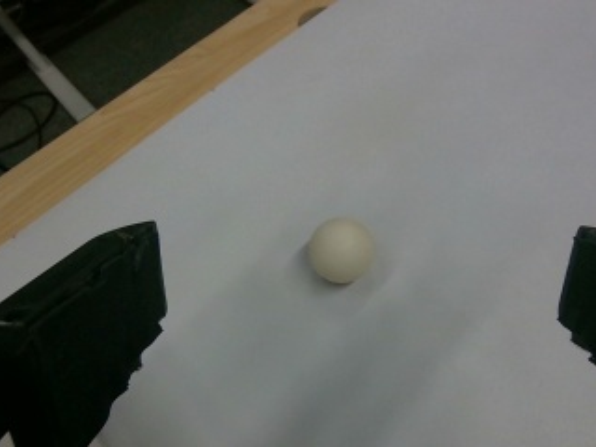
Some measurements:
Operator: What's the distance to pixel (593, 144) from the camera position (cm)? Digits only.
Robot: 28
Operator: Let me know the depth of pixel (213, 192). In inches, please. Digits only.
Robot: 12
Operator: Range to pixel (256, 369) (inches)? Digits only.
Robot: 9
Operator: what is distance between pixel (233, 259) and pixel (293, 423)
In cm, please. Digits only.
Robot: 11
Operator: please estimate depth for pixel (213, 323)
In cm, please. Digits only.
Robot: 26
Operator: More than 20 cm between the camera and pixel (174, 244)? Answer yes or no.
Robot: yes
